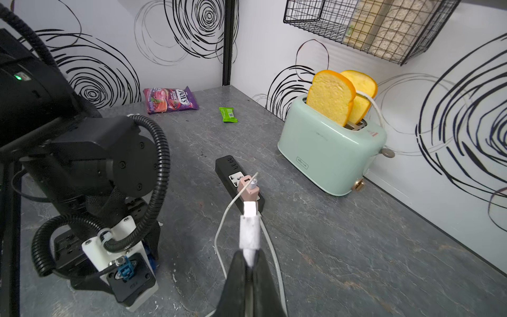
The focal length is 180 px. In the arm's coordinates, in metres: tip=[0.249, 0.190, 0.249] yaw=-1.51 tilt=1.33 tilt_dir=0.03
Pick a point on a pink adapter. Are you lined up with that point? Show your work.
Pink adapter: pixel (248, 191)
Spot straight below the gripper: (249, 259)
Offset right in the image ≈ 0.018 m
Offset up in the image ≈ 0.177 m
Image right, in the arm's axes = (cos(yaw), sin(yaw)) = (cos(-1.51), sin(-1.51)) = (0.061, -0.998)
Image up, in the arm's axes = (-sin(yaw), cos(yaw)) = (0.998, 0.061)
Move = offset right × image right + offset up × image up = 0.018 × (0.061, -0.998) + 0.177 × (0.998, 0.061) = (0.178, -0.007) m
Target = tip + move = (0.249, 0.190) + (0.178, -0.007) = (0.427, 0.183) m
Distance to move = √(0.178² + (-0.007)²) = 0.178 m
Lined up (within 0.02 m)? 0.178 ≥ 0.02, so no
